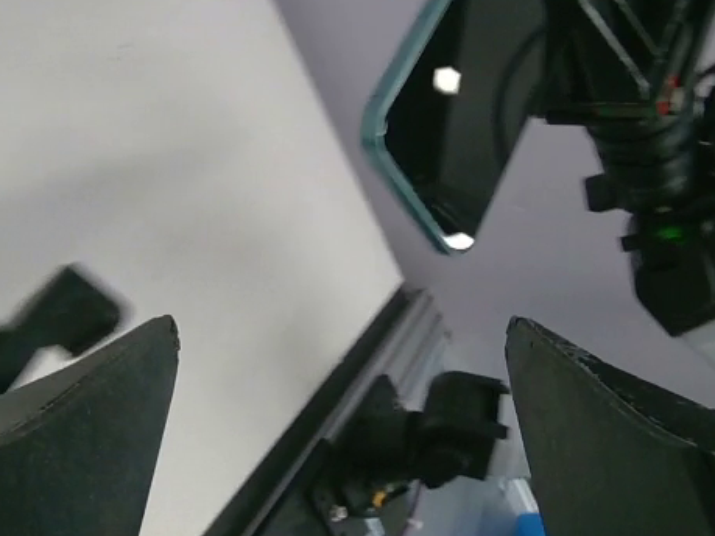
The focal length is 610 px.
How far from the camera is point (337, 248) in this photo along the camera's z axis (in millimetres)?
693

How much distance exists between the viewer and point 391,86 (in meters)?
0.173

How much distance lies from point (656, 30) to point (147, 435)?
27.6 cm

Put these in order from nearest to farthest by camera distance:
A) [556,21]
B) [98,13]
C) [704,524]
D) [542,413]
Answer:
[704,524] < [542,413] < [556,21] < [98,13]

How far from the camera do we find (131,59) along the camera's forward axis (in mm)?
495

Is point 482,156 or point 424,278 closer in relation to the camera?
point 482,156

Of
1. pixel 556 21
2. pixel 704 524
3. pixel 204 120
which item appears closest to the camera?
pixel 704 524

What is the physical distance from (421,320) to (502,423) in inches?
11.87

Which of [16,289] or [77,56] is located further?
[77,56]

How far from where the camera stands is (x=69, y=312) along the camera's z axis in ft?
0.547

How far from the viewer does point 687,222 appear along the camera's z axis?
0.366 meters

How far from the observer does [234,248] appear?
0.539 m

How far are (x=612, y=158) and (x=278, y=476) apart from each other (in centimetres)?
35.4

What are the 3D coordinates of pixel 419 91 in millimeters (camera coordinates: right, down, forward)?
(18, -52, 180)

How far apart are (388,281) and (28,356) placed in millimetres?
642

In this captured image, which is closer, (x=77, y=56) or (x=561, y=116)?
(x=561, y=116)

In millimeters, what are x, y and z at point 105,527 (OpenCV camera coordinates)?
(-44, 45, 105)

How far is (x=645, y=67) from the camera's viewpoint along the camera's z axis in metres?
0.271

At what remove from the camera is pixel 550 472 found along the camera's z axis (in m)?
0.119

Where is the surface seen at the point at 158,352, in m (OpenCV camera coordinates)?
(-0.044, 0.019, 0.133)

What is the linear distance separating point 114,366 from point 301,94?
658mm

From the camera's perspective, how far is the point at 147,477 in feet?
0.418

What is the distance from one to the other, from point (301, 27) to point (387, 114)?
676mm
